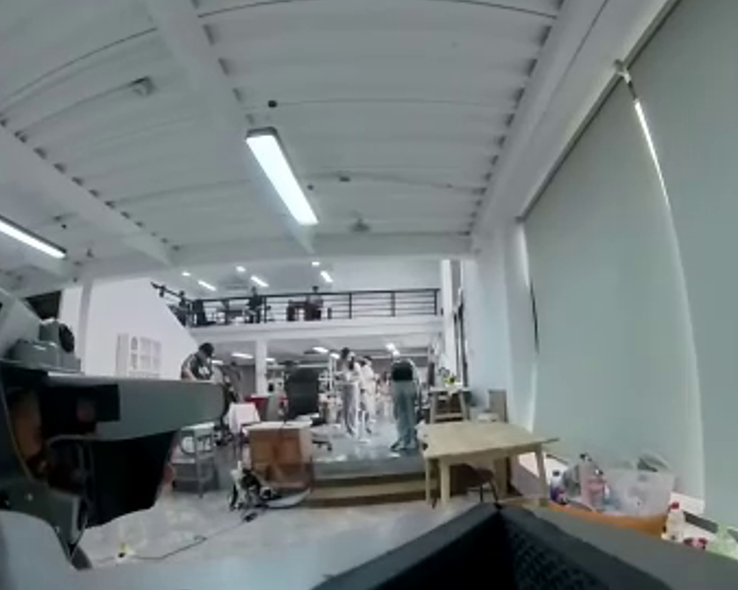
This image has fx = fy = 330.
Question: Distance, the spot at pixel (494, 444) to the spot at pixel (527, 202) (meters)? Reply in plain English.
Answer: Just about 1.94 meters.

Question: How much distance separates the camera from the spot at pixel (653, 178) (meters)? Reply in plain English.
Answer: That's 1.03 meters.

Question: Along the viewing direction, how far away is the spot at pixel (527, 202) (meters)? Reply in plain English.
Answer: 2.50 meters or so.

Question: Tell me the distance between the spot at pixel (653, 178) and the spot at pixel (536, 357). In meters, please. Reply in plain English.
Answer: Approximately 1.76 meters.

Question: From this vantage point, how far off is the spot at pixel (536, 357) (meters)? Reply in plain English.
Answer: About 2.42 meters from the camera.

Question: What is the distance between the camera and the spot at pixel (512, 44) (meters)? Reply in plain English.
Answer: The spot at pixel (512, 44) sits about 1.54 meters away.

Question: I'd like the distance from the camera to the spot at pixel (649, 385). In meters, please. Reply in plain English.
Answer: The camera is 1.05 meters from the spot at pixel (649, 385).

